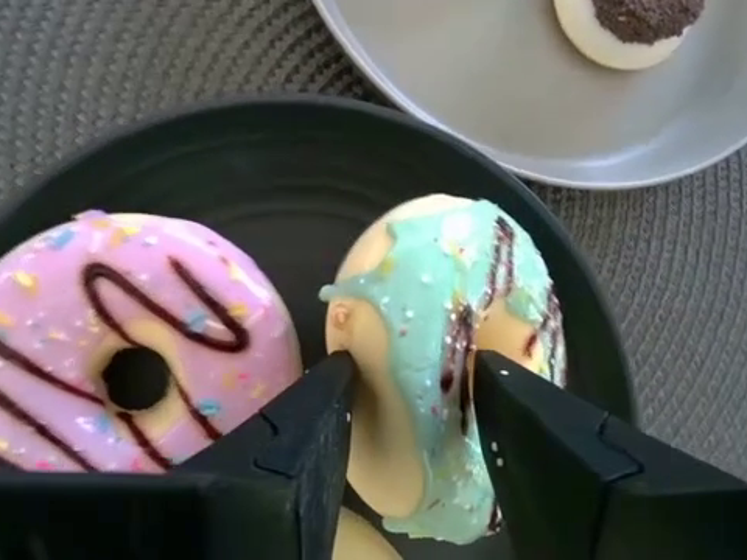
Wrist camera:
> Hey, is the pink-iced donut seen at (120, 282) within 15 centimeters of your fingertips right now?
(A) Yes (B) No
(A) Yes
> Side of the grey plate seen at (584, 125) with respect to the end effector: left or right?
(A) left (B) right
(B) right
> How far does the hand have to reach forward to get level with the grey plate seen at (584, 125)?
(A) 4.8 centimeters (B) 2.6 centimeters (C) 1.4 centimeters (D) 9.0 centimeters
(D) 9.0 centimeters
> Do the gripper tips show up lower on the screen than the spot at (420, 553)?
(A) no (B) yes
(A) no
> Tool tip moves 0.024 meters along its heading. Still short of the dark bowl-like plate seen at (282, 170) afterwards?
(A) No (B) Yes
(B) Yes
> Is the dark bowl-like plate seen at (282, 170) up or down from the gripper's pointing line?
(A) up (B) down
(A) up
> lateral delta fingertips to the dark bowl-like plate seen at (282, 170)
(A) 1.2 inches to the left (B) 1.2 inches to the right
(A) 1.2 inches to the left
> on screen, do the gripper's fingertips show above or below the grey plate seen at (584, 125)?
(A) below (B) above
(A) below
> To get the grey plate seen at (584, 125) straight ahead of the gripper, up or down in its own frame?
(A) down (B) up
(B) up
